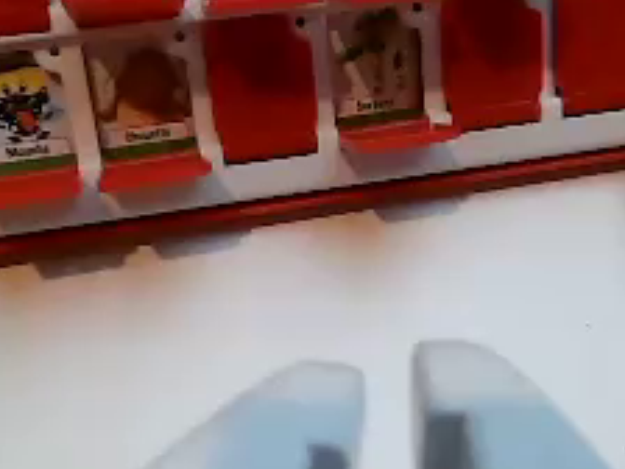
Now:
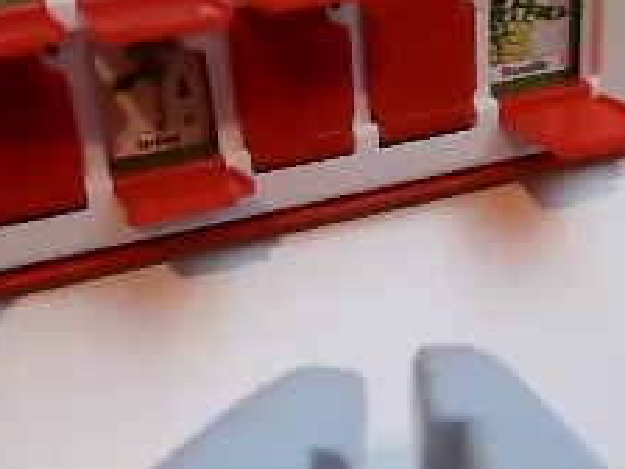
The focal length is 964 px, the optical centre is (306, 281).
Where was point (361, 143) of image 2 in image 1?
[546, 113]
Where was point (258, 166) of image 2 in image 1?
[457, 126]
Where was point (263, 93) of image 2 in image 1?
[465, 65]
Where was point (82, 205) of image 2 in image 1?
[313, 149]
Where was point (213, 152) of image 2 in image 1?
[420, 113]
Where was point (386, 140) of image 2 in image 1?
[568, 112]
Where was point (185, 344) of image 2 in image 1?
[386, 275]
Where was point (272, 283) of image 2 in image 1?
[461, 231]
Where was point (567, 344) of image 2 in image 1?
out of view
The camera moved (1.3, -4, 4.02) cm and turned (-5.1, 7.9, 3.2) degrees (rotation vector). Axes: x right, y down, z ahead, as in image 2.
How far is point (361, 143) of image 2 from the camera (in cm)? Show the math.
Same point in image 1: (546, 113)
Lens distortion: small
Without the rotation = (546, 113) rotated by (5.1, -7.9, -3.2) degrees = (400, 18)
Disparity in y = 18 - 143 = -125 px
Pixels from centre = 18 - 281 = -263 px
Depth = (focal length * move down - pixels from centre * move ahead) / disparity = (964 * (-4) - (-263) * 4.02) / (-125) = (-3856 - (-1057.26)) / (-125) = -2798.74 / (-125) = 22.4 cm
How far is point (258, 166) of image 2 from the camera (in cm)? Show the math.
Same point in image 1: (457, 126)
Lens distortion: small
Without the rotation = (457, 126) rotated by (5.1, -7.9, -3.2) degrees = (313, 34)
Disparity in y = 34 - 166 = -132 px
Pixels from centre = 34 - 281 = -247 px
Depth = (focal length * move down - pixels from centre * move ahead) / disparity = (964 * (-4) - (-247) * 4.02) / (-132) = (-3856 - (-992.94)) / (-132) = -2863.06 / (-132) = 21.7 cm
